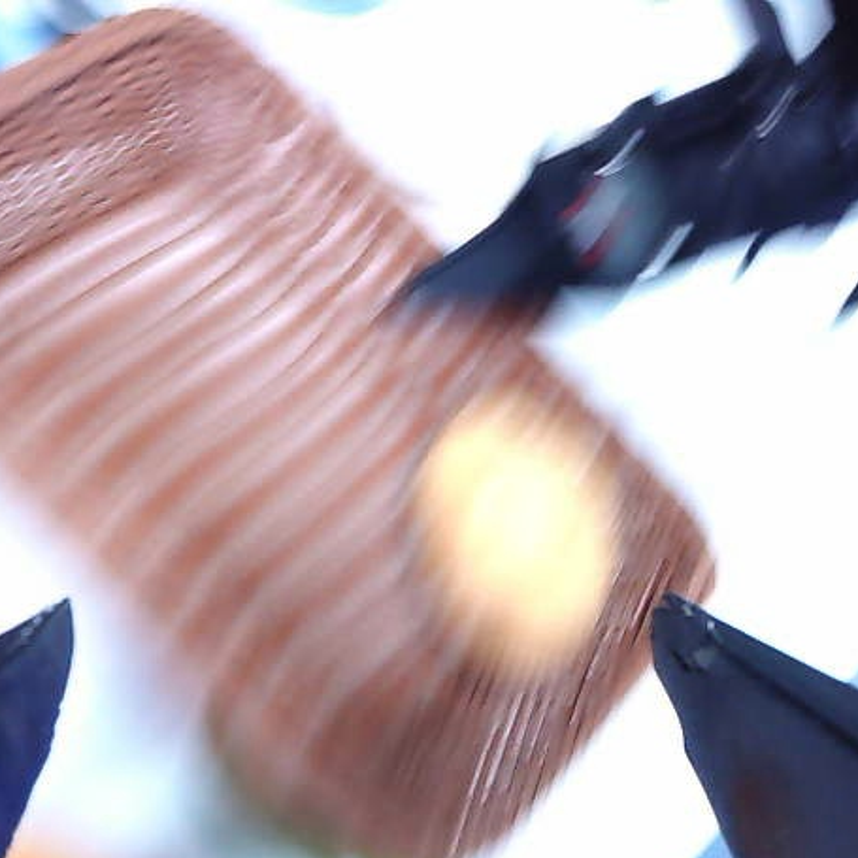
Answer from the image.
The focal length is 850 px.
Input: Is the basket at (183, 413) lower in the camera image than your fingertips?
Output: No.
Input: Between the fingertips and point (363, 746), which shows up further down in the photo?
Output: In the photo, point (363, 746) appears further down.
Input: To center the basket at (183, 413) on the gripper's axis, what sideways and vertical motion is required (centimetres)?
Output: Go 7.6 cm to the left and 3.7 cm down.
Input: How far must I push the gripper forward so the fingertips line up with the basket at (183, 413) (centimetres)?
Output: The basket at (183, 413) is 22.4 cm ahead.
